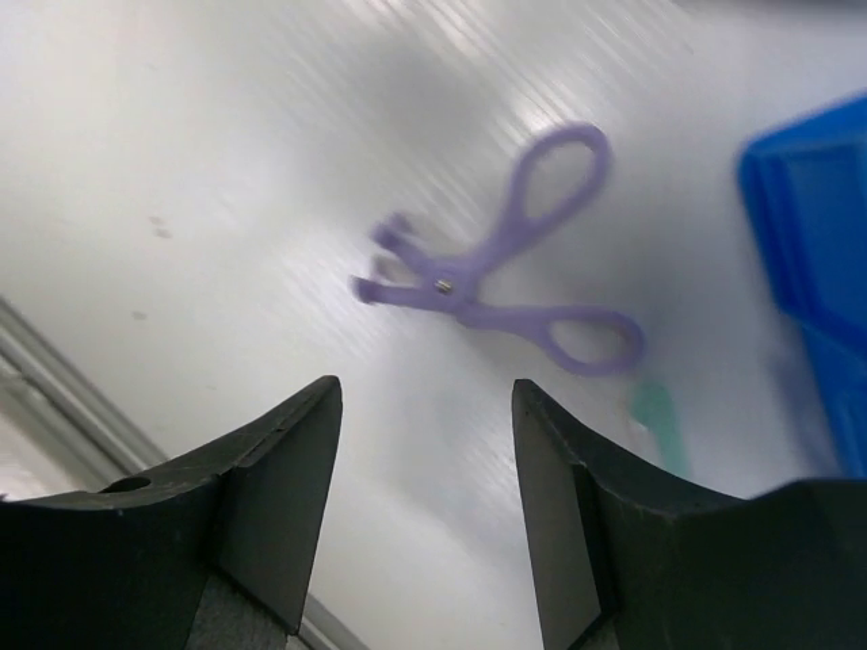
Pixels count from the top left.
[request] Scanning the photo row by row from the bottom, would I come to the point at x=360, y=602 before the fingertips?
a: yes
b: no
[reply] a
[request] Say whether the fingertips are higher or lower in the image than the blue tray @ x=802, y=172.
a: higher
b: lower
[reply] b
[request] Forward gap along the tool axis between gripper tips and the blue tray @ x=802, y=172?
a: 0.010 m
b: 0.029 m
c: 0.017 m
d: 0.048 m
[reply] d
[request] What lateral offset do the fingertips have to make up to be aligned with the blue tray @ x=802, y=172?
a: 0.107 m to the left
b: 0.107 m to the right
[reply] b
